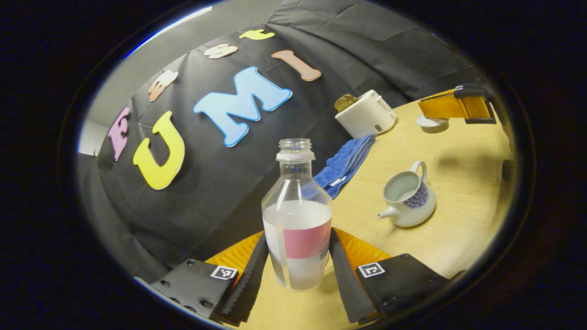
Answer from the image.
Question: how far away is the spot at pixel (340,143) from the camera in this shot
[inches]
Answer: 25.2 inches

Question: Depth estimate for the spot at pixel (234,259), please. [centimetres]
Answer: 8.1 centimetres

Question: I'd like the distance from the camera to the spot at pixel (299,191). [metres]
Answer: 0.105 metres

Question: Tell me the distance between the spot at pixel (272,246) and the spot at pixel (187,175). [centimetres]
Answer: 58.4 centimetres

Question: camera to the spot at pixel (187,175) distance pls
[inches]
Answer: 19.5 inches

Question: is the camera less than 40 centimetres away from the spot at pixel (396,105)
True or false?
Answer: False

